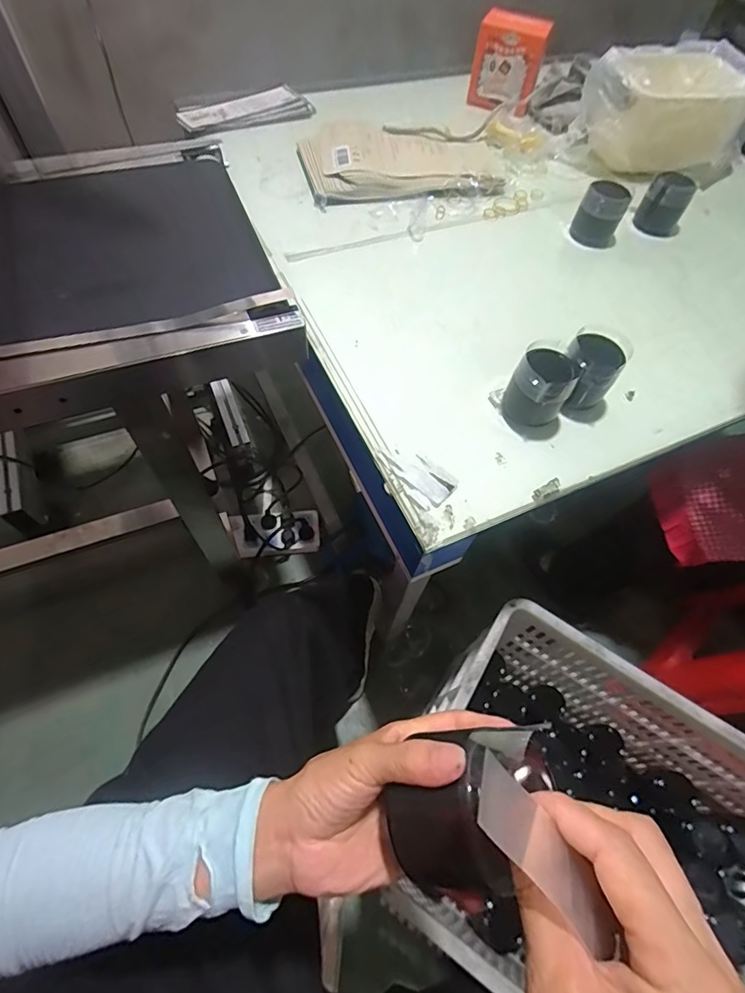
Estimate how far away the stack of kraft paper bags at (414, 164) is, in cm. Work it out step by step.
Endpoints: (302, 168), (496, 155)
Real span ≈ 32.6 cm
Span in pixels = √((496 - 302)² + (168 - 155)²) = 194 px
Focal length ≈ 480 px
Depth = focal length · real span / span in pixels = 480 · 32.6 / 194 = 80.7 cm
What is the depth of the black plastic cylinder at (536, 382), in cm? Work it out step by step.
Endpoints: (560, 351), (515, 427)
Real span ≈ 10.3 cm
Span in pixels = √((560 - 515)² + (427 - 351)²) = 88 px
Depth = focal length · real span / span in pixels = 480 · 10.3 / 88 = 56.2 cm
